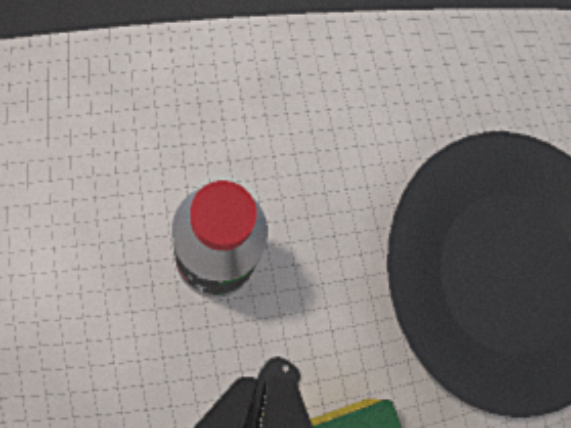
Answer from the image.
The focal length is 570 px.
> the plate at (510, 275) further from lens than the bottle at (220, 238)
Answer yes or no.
Yes
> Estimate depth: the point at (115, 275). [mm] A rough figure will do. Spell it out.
Three hundred forty-two millimetres
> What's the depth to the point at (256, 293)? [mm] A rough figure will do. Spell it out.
Three hundred fifty-three millimetres
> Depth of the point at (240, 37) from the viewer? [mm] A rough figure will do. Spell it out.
Four hundred three millimetres
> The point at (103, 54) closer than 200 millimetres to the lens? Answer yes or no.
No
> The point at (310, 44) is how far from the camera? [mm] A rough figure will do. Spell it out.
Four hundred eleven millimetres
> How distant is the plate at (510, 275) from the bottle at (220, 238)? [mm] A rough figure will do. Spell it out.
Two hundred twenty-six millimetres
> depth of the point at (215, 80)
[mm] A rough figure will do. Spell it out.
Three hundred ninety millimetres
